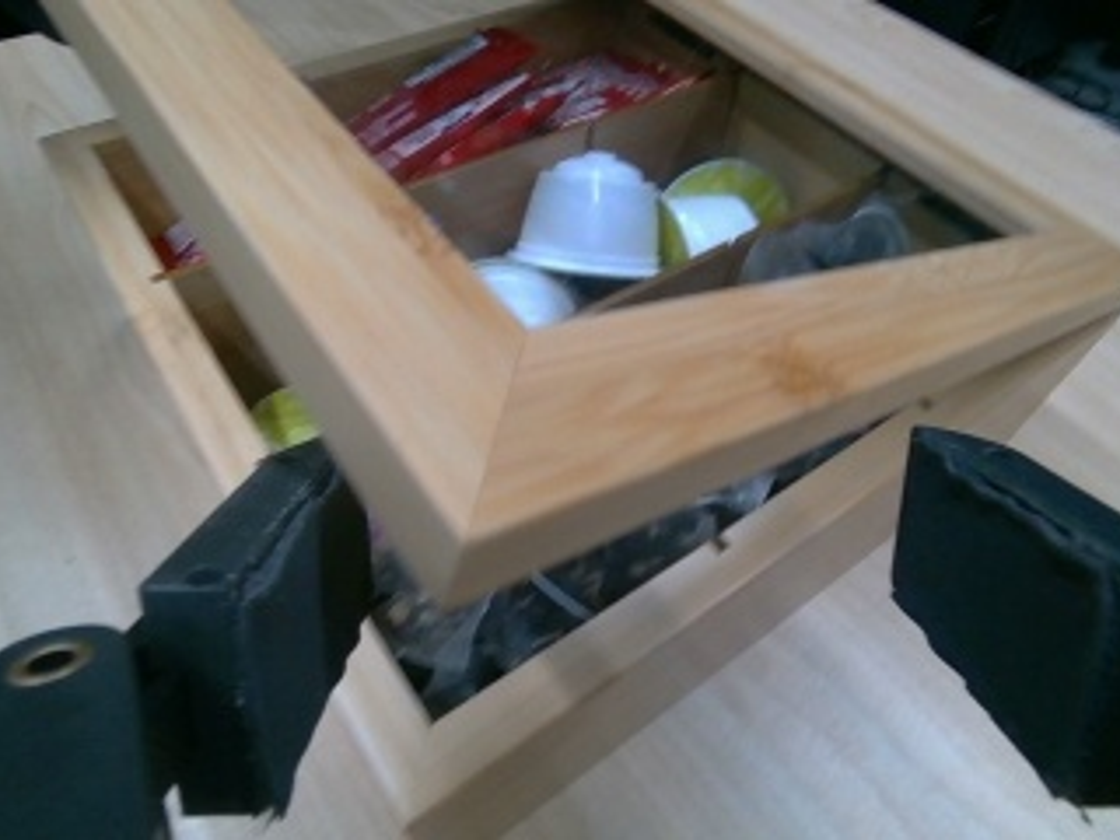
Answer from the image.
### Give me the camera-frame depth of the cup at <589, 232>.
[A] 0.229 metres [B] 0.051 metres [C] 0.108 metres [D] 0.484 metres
A

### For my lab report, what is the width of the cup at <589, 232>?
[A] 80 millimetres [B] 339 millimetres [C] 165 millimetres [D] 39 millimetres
D

